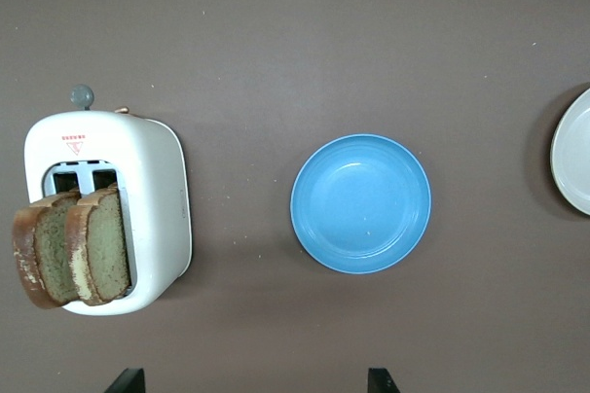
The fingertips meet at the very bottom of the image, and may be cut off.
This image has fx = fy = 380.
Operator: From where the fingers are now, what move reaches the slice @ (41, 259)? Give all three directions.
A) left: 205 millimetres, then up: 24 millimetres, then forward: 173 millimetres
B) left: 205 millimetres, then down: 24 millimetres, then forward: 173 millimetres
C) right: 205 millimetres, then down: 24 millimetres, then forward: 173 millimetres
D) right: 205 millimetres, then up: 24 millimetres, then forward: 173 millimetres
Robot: A)
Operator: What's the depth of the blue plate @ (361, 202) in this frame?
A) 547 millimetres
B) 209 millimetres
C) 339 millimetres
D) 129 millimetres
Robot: A)
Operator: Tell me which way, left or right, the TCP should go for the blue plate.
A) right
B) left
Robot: A)
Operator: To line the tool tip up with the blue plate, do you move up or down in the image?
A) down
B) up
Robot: B)
